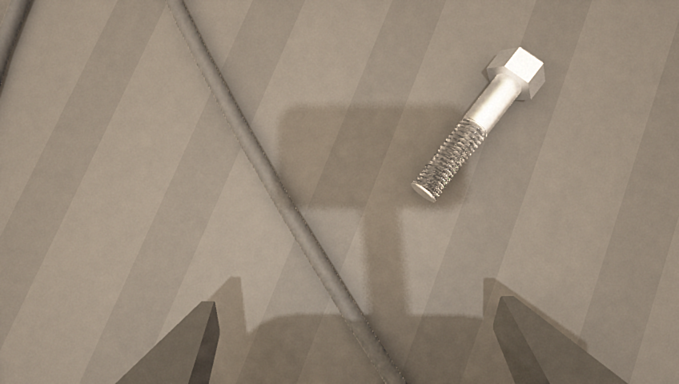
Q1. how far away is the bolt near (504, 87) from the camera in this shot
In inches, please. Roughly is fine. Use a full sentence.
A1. The camera sees the bolt near (504, 87) at a depth of 7 inches.

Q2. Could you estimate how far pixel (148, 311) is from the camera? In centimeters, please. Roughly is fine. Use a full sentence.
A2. Along the camera's viewing axis, pixel (148, 311) is 18 centimeters out.

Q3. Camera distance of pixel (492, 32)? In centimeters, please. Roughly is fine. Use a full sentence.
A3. Relative to the camera, pixel (492, 32) sits at a depth of 19 centimeters.

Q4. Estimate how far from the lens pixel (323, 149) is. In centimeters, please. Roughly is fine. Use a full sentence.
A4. The estimated depth of pixel (323, 149) from the camera is 19 centimeters.

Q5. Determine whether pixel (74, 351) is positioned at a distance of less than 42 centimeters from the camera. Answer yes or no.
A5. Yes.

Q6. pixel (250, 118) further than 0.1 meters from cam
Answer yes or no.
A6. Yes.

